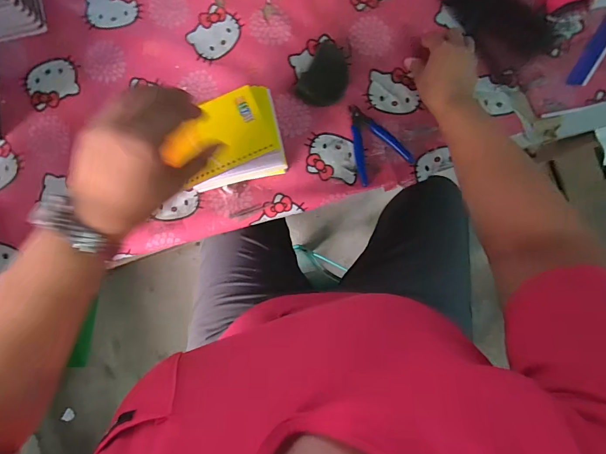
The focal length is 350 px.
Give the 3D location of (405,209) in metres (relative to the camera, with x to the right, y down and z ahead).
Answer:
(0.185, -0.031, 0.630)

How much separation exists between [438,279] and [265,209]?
0.950 feet

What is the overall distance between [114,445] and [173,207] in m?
0.339

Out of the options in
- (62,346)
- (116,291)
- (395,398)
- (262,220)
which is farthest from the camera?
(116,291)

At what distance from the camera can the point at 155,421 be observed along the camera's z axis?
22.8cm

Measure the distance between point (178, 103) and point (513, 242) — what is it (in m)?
0.320

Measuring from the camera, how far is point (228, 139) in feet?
1.268

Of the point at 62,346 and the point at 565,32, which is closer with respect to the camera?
the point at 62,346

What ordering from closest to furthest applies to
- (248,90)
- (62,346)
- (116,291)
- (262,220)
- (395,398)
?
(395,398)
(62,346)
(248,90)
(262,220)
(116,291)

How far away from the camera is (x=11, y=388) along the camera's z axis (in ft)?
0.831

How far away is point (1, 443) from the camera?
0.258 m

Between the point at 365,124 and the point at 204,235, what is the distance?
0.292m

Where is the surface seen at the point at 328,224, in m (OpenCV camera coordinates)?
(0.087, -0.009, 1.208)

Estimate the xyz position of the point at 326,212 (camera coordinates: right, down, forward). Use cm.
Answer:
(8.1, -5.1, 120.0)

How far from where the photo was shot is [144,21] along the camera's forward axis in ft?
1.773

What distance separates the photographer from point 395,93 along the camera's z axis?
53.2 centimetres

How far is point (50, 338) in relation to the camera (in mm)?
268

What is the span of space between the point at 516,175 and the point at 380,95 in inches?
10.36

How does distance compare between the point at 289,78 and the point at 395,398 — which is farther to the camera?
the point at 289,78

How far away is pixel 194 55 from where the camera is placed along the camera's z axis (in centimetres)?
53.5

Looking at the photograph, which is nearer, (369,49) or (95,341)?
(369,49)

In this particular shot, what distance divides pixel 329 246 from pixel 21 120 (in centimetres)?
89.7

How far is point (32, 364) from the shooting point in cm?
26.3
